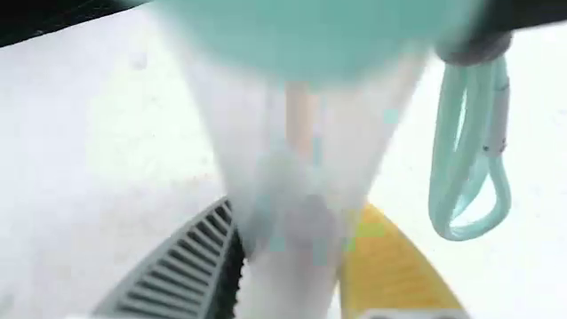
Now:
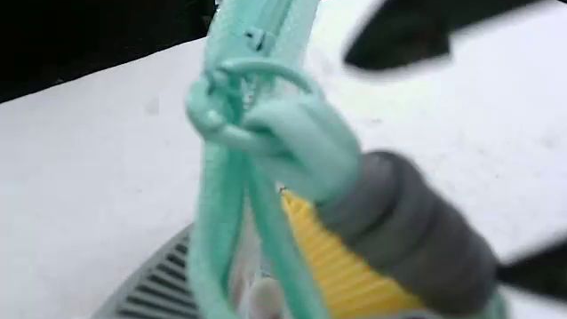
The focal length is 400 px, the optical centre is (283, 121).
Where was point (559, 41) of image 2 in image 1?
out of view
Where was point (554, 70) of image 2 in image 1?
out of view
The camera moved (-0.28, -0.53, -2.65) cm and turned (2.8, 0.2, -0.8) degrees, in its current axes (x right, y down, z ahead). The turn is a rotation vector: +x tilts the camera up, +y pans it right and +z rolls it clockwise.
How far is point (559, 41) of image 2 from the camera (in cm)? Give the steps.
In image 1: out of view, so can't triangulate
Depth ≈ 46.0 cm
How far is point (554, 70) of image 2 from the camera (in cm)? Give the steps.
In image 1: out of view, so can't triangulate
Depth ≈ 41.9 cm
